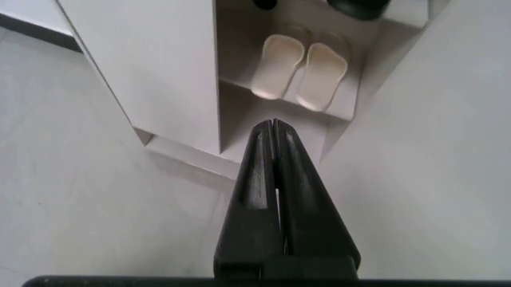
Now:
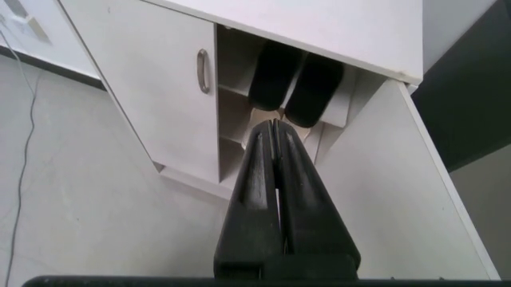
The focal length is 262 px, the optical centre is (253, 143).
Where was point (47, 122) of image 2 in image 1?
[9, 88]
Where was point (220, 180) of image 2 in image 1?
[222, 151]
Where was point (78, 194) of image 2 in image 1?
[43, 172]
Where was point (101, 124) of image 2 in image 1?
[75, 91]
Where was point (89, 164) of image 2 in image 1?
[57, 137]
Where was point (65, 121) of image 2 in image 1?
[31, 88]
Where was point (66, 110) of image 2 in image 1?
[33, 74]
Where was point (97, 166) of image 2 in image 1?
[67, 138]
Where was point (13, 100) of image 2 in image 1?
out of view
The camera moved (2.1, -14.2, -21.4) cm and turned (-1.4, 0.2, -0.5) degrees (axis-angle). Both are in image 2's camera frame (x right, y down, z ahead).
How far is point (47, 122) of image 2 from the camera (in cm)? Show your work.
In image 1: (9, 88)
Lens distortion: small
Without the rotation = (9, 88) rotated by (1.4, -0.2, 0.5) degrees = (6, 79)
Disparity in y = 79 − 122 = -43 px
Pixels from centre = 79 − 143 = -64 px
Depth = (focal length × move down − pixels from centre × move ahead) ÷ disparity = (262 × (-14.2) − (-64) × (-21.4)) ÷ (-43) = (-3720.4 − 1369.6) ÷ (-43) = -5090 ÷ (-43) = 118.4 cm
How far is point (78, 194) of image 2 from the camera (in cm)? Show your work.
In image 1: (43, 172)
Lens distortion: small
Without the rotation = (43, 172) rotated by (1.4, -0.2, 0.5) degrees = (42, 164)
Disparity in x = 42 − 78 = -36 px
Pixels from centre = 42 − 253 = -211 px
Depth = (focal length × move right − pixels from centre × move ahead) ÷ disparity = (262 × 2.1 − (-211) × (-21.4)) ÷ (-36) = (550.2 − 4515.4) ÷ (-36) = -3965.2 ÷ (-36) = 110.1 cm
